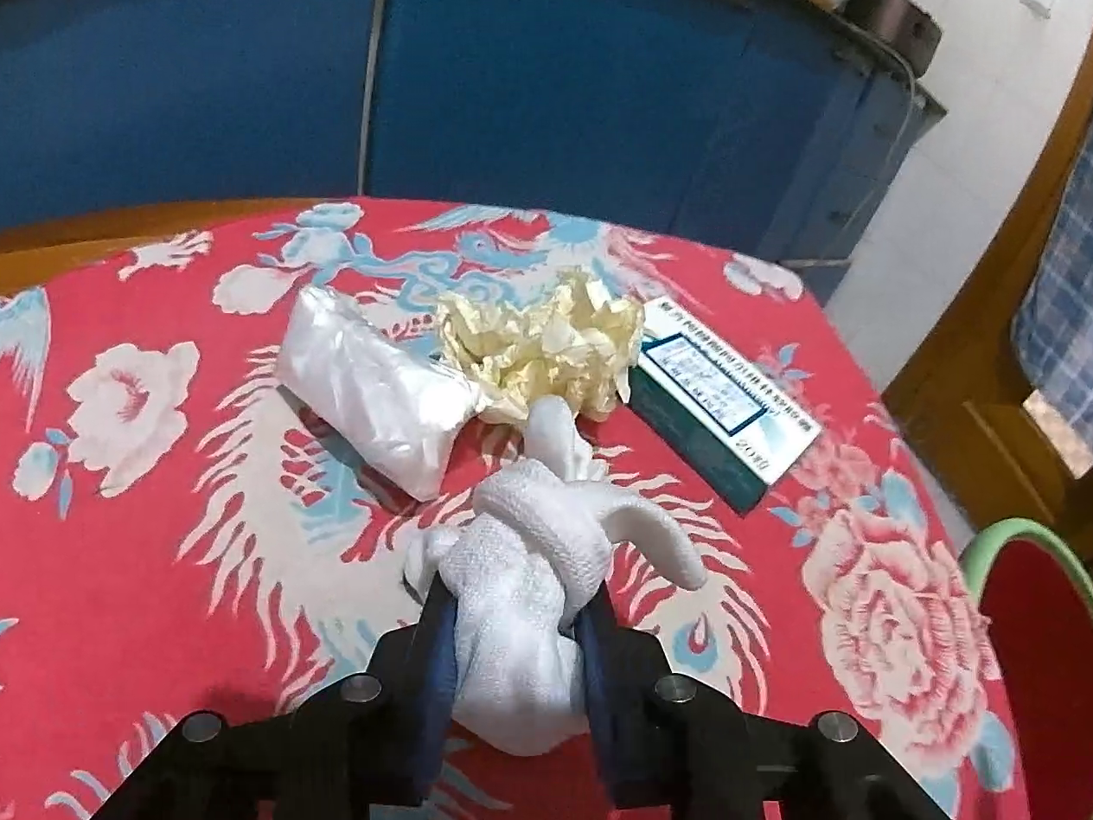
the white plastic bag at pixel (403, 408) grip opening: 3.0 centimetres.
the white plastic bag at pixel (403, 408) distance from lens: 14.2 centimetres.
